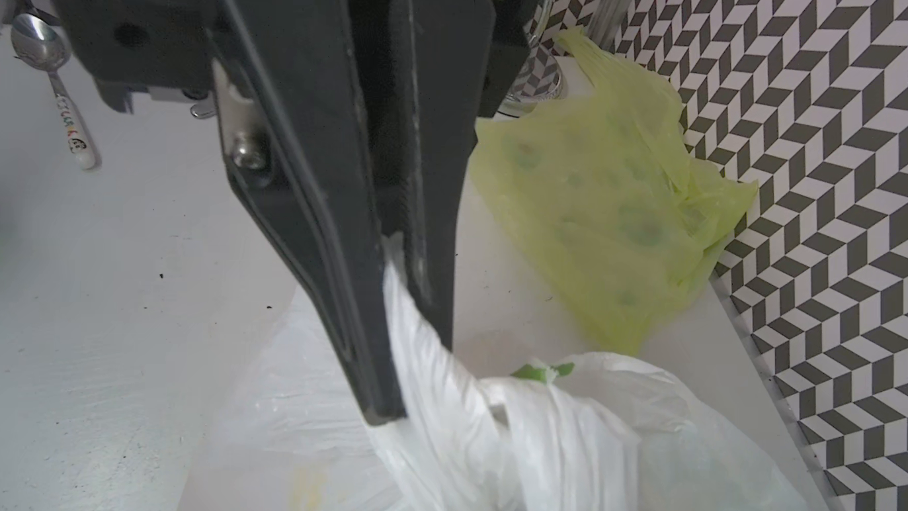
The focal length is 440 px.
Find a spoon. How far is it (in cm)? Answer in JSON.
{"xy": [61, 85], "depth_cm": 42.9}
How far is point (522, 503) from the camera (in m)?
0.087
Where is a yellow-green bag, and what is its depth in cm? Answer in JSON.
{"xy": [596, 209], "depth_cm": 51.5}
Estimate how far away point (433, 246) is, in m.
0.086
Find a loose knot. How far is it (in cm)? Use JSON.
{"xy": [514, 429], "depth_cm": 8.6}
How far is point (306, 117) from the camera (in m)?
0.074
